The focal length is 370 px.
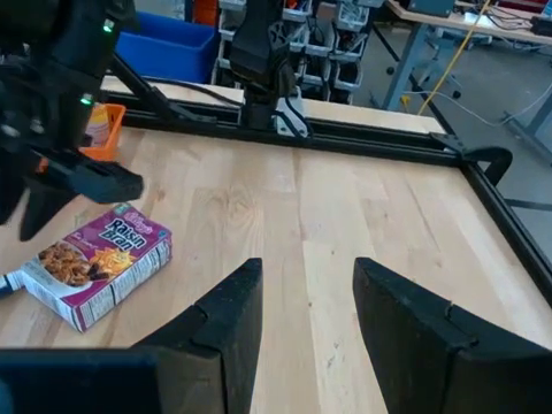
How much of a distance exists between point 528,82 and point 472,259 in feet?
13.52

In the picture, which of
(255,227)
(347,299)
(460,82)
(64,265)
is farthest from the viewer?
(460,82)

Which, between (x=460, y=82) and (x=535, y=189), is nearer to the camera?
(x=535, y=189)

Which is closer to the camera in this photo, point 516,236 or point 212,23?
point 516,236

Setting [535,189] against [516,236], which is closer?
[516,236]

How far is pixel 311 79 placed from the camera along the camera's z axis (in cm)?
217.8

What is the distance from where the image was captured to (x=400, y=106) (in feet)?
9.31

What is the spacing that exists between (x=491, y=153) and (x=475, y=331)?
2.204 ft

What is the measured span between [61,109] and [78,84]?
0.02m

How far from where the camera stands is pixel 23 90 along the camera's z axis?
0.26 metres

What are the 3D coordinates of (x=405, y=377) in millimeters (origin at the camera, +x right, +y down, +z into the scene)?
(26, 34, 74)

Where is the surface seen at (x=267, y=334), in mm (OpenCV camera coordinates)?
(-9, 123, 358)

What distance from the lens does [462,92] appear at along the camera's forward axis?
3205 millimetres

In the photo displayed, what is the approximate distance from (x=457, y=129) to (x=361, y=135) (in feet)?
7.66

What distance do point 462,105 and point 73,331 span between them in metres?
3.27

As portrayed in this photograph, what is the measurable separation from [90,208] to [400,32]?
3.99 metres

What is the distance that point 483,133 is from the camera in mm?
2660

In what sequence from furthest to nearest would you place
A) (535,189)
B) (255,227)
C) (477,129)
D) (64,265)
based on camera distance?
(477,129), (535,189), (255,227), (64,265)

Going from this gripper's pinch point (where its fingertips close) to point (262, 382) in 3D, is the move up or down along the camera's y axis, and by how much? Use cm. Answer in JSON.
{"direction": "down", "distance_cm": 13.4}

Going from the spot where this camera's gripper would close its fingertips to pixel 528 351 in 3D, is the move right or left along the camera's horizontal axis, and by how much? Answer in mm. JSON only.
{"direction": "right", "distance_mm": 29}

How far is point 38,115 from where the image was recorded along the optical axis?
264 millimetres

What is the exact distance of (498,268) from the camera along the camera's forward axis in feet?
1.58

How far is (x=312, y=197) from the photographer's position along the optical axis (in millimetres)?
527

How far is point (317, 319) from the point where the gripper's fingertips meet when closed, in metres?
0.29

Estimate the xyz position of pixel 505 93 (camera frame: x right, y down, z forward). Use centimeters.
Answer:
(205.4, -101.5, 334.0)

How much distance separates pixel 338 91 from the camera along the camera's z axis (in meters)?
2.26

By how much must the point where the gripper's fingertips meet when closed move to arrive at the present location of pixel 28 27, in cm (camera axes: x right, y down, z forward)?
(-17.0, -13.6, 12.8)
